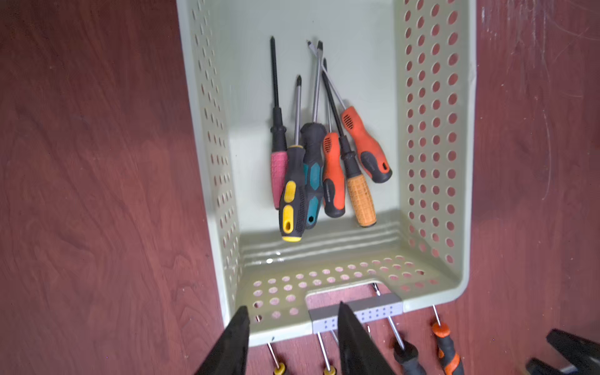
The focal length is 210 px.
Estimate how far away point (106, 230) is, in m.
0.21
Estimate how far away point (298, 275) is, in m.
0.23
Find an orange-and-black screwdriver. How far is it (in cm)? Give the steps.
Position in the image: (334, 186)
Opposite edges: (328, 100), (335, 217)
Span in pixels = sqrt((335 - 328)^2 + (217 - 100)^2) = 117 px
Real span ≈ 11.9 cm
Distance = focal length * real span / span in pixels = 210 * 11.9 / 117 = 21.4 cm
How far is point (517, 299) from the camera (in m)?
0.30
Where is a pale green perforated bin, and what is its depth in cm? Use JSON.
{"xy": [398, 48], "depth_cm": 23.4}
